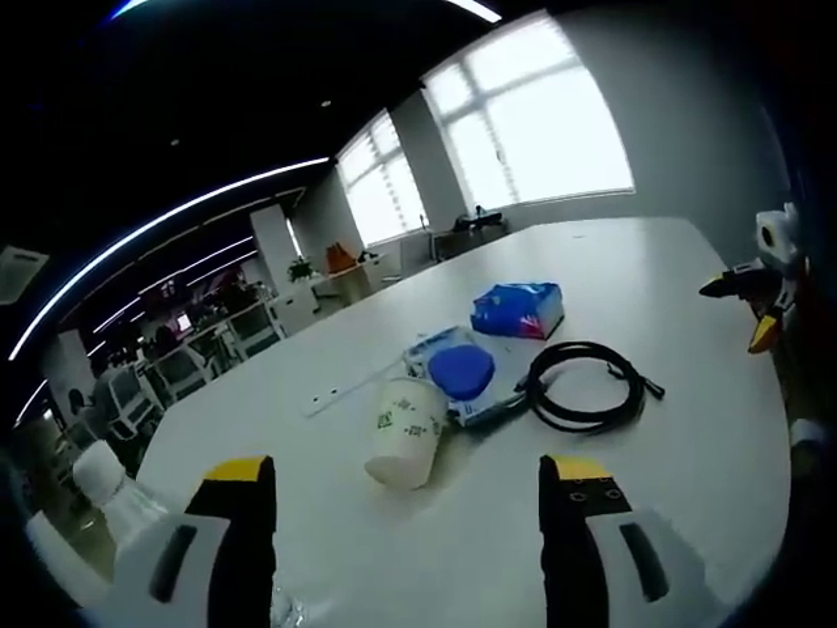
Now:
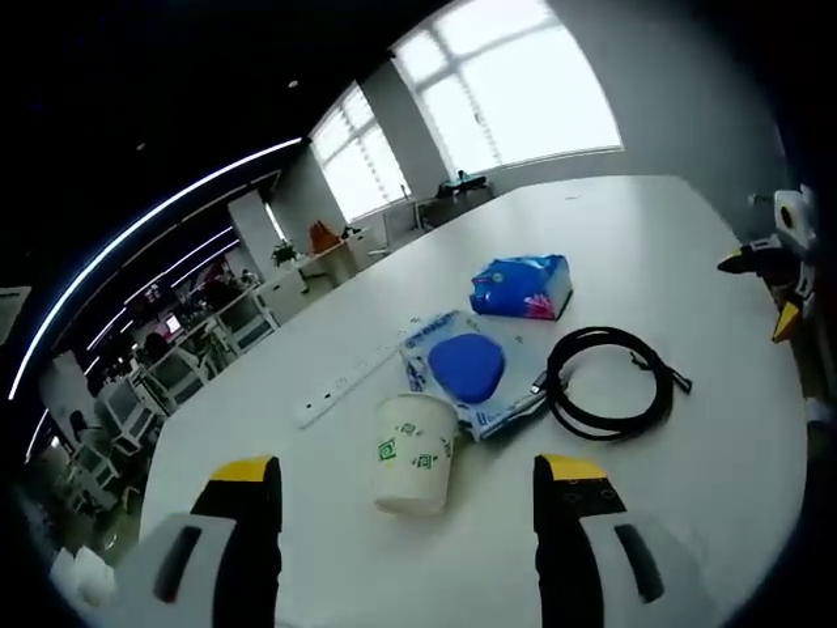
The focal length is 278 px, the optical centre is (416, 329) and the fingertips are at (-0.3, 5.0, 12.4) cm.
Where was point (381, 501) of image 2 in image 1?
[374, 465]
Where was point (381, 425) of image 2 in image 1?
[381, 404]
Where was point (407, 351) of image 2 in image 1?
[410, 358]
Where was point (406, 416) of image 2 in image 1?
[402, 394]
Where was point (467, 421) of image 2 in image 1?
[455, 411]
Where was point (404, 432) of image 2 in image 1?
[400, 407]
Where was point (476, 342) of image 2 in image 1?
[471, 351]
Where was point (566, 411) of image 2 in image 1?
[545, 407]
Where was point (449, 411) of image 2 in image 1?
[440, 397]
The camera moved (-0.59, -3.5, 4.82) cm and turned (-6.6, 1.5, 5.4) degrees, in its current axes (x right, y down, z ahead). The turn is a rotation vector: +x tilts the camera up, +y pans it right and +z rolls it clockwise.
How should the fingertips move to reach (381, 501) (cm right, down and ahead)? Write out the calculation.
Same point in image 1: (374, 465)
Lens distortion: too large to triangulate
Depth by eye ≈ 17.2 cm
Right of the camera ≈ -2.6 cm
Down from the camera ≈ 12.5 cm
Offset = (right, down, depth) - fingertips = (-2.6, 12.5, 17.2) - (-0.3, 5.0, 12.4) = (-2.3, 7.5, 4.8) cm
Between the fingers? no
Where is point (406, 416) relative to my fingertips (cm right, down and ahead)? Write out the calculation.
Same point in image 1: (402, 394)
Lens distortion: small
Without the rotation = (402, 394) rotated by (6.6, -1.5, -5.4) degrees = (400, 362)
Disparity in y = 362 - 416 = -54 px
Pixels from centre = 362 - 329 = 33 px
Depth = (focal length · move down - pixels from centre · move ahead) / disparity = (278 · (-3.5) - 33 · 4.82) / (-54) = (-973 - 159.06) / (-54) = -1132.06 / (-54) = 21.0 cm
Right of the camera ≈ -0.8 cm
Down from the camera ≈ 6.8 cm
Offset = (right, down, depth) - fingertips = (-0.8, 6.8, 21.0) - (-0.3, 5.0, 12.4) = (-0.5, 1.8, 8.6) cm
Between the fingers? no
